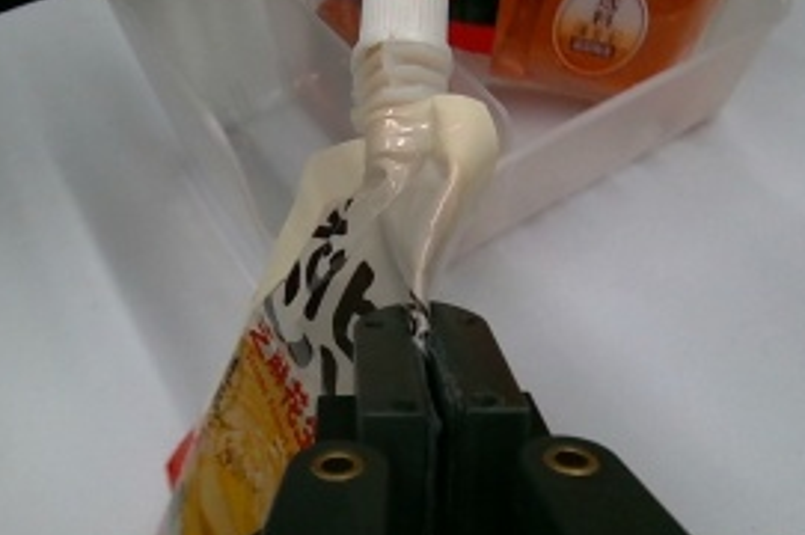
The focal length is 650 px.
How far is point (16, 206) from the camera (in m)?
0.281
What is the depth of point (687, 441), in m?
0.205
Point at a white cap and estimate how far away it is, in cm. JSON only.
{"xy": [396, 1], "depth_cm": 13.6}
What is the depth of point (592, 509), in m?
0.063
